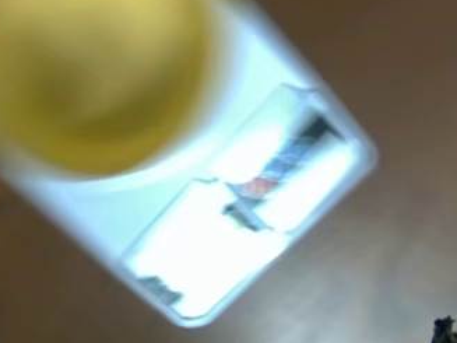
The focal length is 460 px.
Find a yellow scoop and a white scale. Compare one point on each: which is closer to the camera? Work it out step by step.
Yellow scoop: pixel (66, 37), depth ≈ 22.3 cm
White scale: pixel (187, 223), depth ≈ 26.0 cm
Depths: 22.3 < 26.0
Closer to the camera: yellow scoop
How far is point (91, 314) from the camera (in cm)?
28.2
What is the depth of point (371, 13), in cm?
27.9
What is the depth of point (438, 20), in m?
0.28
